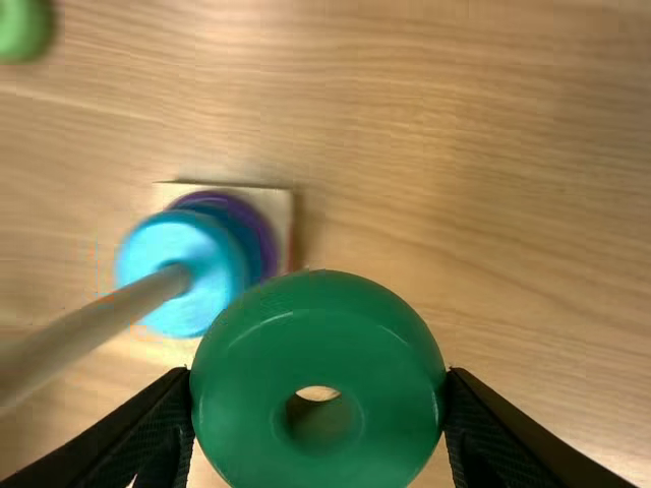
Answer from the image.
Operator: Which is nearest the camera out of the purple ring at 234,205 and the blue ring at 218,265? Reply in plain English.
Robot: Between the blue ring at 218,265 and the purple ring at 234,205, the nearer to the camera turns out to be the blue ring.
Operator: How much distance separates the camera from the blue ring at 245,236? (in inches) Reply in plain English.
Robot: From the viewpoint of this photo, the blue ring at 245,236 is 8.0in away.
